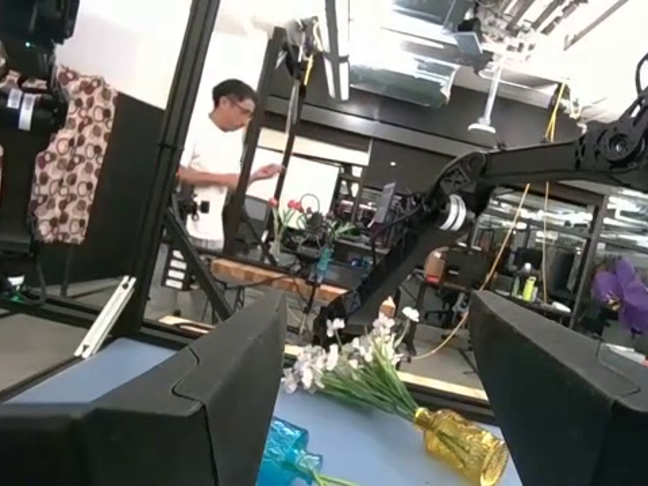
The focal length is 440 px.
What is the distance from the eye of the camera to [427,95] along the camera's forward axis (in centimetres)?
484.4

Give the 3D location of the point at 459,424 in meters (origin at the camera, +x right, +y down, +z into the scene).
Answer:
(0.181, 0.241, 0.576)

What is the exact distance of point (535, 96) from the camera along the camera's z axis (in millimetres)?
4810

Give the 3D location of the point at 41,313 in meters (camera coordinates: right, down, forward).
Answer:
(-0.493, 0.124, 0.791)

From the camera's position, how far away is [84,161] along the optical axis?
3742 millimetres

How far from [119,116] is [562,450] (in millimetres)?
4289

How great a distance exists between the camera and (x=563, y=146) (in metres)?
0.468

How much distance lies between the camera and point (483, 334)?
97 millimetres

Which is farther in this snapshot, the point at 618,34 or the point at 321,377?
the point at 618,34

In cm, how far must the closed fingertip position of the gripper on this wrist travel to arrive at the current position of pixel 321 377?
62.2

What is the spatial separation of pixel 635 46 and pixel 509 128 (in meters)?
1.471

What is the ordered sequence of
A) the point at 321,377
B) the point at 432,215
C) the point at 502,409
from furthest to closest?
the point at 321,377 > the point at 432,215 > the point at 502,409

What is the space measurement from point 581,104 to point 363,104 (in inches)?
92.75

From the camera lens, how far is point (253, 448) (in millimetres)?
79

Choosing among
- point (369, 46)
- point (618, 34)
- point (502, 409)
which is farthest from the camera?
point (369, 46)

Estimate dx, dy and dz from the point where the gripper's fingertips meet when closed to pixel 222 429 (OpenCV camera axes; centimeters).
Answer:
(-3.1, 0.9, -4.5)

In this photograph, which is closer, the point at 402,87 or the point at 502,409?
the point at 502,409

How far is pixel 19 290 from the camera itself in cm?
79.8

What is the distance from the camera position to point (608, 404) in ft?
0.196

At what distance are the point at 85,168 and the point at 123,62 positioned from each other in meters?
0.924

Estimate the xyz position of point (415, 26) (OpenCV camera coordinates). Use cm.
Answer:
(83.0, -197.1, 393.4)

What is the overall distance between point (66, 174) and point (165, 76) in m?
1.144

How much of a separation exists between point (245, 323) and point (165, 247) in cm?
77.1

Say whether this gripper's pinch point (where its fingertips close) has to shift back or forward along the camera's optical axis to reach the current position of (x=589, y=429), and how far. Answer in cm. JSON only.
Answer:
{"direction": "back", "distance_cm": 4.5}

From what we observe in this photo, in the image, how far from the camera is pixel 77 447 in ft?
0.117

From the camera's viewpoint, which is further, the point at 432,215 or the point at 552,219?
the point at 552,219

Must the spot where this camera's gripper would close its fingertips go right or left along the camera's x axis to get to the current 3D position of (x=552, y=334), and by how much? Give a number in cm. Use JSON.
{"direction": "right", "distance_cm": 2.6}
